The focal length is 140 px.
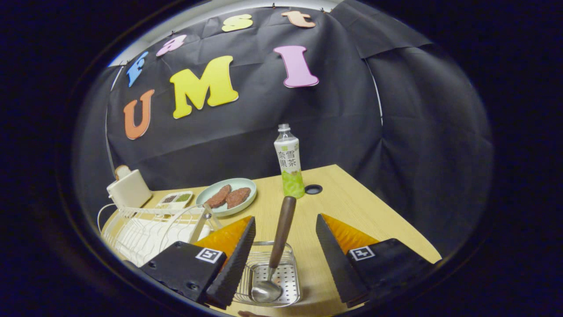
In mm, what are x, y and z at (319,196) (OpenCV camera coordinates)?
(92, 107, 368)

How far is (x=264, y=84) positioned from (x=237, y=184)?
0.478 meters

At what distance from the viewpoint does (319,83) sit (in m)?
0.546

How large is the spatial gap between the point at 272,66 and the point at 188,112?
0.444m

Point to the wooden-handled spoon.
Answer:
[276,251]

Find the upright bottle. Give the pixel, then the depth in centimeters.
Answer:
(289,161), 32.5 centimeters

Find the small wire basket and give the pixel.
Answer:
(288, 275)

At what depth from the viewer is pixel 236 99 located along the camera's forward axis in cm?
51.9

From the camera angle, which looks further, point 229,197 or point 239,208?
point 229,197

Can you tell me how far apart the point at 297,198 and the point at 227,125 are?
1.446ft

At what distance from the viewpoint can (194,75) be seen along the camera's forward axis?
0.426 m

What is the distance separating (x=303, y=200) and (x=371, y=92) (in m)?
0.723

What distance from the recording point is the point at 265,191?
17.80 inches

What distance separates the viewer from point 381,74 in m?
0.455

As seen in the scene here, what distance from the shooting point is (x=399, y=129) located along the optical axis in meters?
0.511

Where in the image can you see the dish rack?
(140, 229)

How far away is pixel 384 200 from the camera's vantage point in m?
0.699

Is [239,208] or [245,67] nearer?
[239,208]

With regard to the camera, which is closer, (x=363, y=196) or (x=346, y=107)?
(x=363, y=196)

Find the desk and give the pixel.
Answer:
(352,211)

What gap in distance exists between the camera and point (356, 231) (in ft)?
0.320

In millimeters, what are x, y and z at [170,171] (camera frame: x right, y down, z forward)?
(-594, 55, 551)
